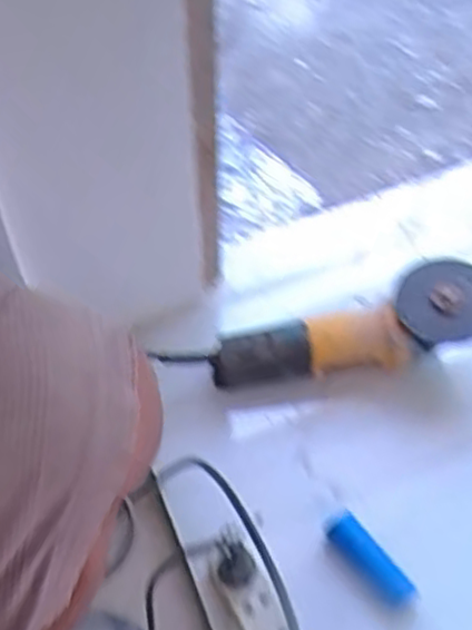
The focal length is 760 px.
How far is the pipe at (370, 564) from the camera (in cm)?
69.2
